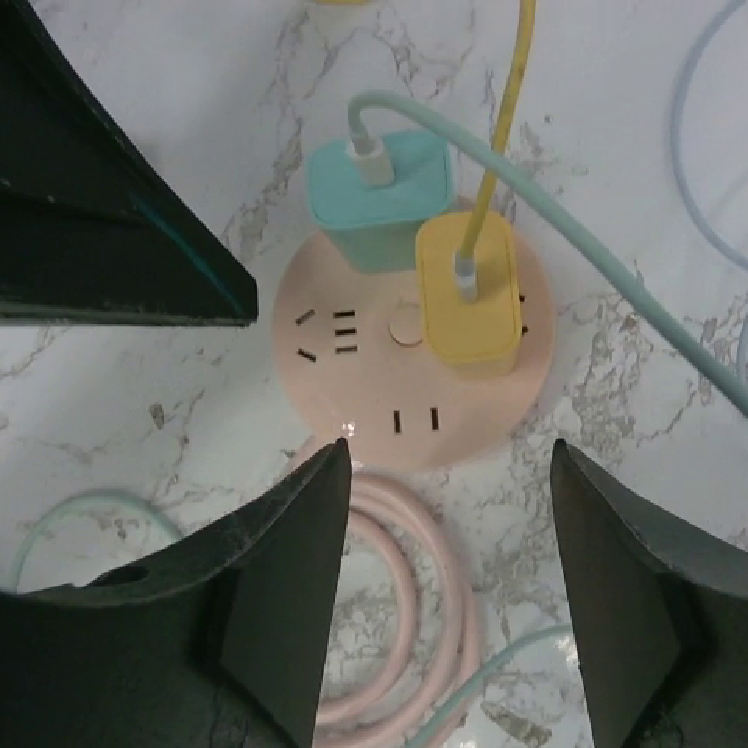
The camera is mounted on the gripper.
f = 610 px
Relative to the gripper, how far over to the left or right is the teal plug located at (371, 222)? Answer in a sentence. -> Centering the tool tip on the teal plug located at (371, 222) calls for a sideways translation of 0.9 in to the left.
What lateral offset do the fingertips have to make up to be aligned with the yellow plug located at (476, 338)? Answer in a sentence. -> Seen from the wrist camera, the yellow plug located at (476, 338) is offset from the fingertips by 0.3 in to the right.
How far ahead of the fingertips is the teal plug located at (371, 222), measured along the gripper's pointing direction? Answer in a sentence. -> In the pointing direction, the distance still to close between the jaws and the teal plug located at (371, 222) is 2.6 in.
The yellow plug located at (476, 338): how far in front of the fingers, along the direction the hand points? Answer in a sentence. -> In the gripper's forward direction, the gap from the tips to the yellow plug located at (476, 338) measures 1.3 in.
